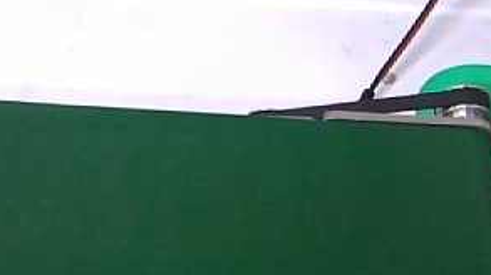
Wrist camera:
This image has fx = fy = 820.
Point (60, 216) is 64 mm above the tabletop.
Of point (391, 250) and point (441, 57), point (441, 57) is lower.
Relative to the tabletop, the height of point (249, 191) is 64 mm.
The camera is 355 mm above the tabletop.
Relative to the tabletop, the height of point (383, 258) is 65 mm.
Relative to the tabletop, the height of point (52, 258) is 63 mm.
